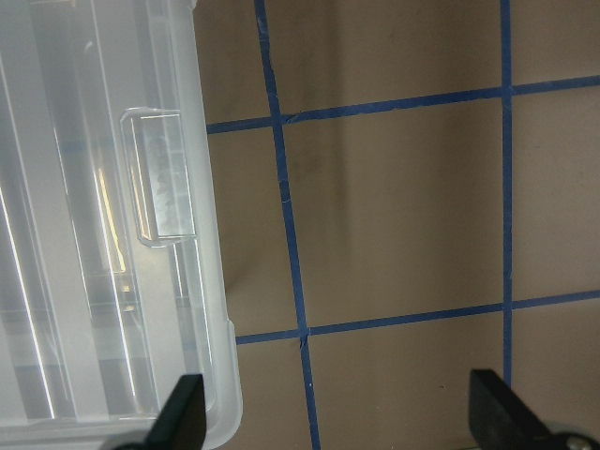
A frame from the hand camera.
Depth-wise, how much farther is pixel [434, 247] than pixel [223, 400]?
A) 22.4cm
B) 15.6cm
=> B
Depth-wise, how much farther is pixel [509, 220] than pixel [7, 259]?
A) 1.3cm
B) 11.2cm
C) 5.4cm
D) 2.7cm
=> B
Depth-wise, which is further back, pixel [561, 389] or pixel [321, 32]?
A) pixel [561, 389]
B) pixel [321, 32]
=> A
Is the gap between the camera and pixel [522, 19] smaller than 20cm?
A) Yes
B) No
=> B
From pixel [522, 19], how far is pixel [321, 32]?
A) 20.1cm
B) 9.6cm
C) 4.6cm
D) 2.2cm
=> A
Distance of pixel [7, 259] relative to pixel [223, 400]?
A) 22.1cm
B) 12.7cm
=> A
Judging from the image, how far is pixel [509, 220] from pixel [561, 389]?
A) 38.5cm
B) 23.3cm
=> B
